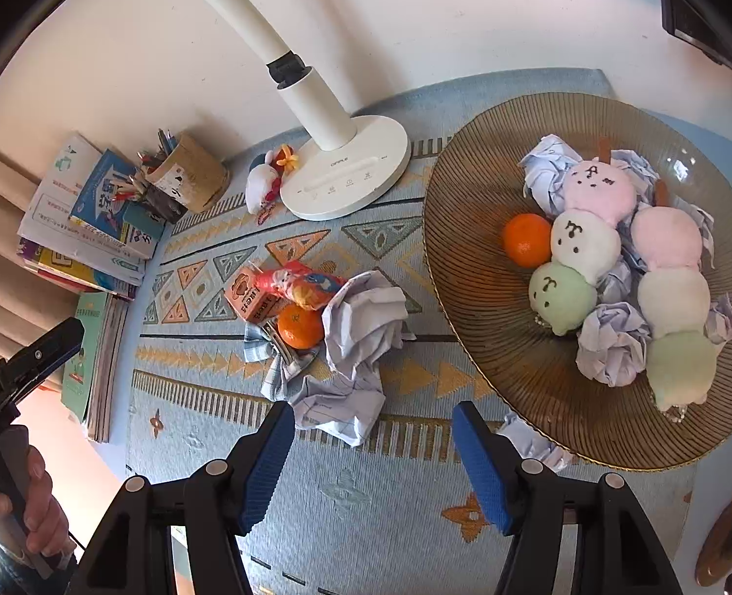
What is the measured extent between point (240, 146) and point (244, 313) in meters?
0.312

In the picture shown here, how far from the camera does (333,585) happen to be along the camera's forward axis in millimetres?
162

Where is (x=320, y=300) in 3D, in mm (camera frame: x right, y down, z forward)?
(-35, 2, 227)

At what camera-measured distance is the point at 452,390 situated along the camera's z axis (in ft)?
0.641

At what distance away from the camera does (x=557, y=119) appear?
17.6 cm

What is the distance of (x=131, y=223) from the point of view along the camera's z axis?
1.418ft

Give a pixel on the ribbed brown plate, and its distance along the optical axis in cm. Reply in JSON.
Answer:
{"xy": [474, 296], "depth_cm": 17.7}

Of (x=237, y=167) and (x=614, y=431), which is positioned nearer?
(x=614, y=431)

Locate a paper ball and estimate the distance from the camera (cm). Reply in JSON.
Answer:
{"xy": [533, 442], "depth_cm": 12.8}

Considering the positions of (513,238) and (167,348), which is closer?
(513,238)

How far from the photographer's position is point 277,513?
8.20 inches

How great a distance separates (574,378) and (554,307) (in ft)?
0.162

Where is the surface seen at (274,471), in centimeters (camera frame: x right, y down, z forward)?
(-3.1, 5.8, 8.6)

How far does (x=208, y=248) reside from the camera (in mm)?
386

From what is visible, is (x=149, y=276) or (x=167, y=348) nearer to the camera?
(x=167, y=348)

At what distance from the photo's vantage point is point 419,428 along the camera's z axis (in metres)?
0.194

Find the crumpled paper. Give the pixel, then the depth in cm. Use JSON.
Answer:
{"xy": [362, 335], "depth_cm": 17.7}

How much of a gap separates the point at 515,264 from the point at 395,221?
0.118 metres

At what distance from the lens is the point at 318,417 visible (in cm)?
18.8
